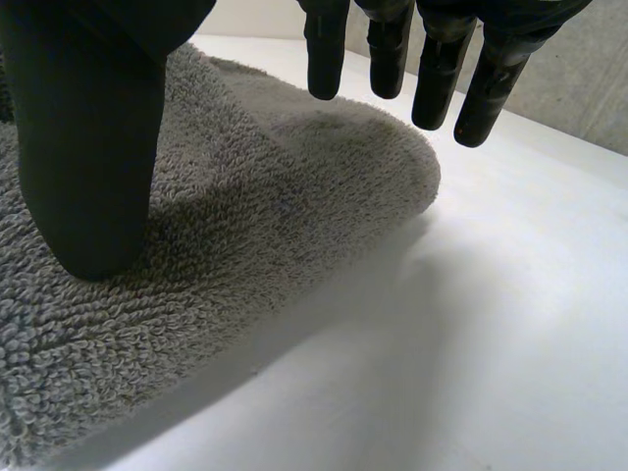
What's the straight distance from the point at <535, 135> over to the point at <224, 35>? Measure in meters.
They're about 0.555 m apart.
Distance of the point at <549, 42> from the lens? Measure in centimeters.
That's 53.9 cm.
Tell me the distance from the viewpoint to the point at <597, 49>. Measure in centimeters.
Its depth is about 50.1 cm.
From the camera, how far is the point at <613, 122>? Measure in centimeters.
Its depth is about 50.6 cm.
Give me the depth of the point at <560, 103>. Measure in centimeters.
Maybe 54.5 cm.
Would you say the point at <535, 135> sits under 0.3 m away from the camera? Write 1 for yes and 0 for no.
0
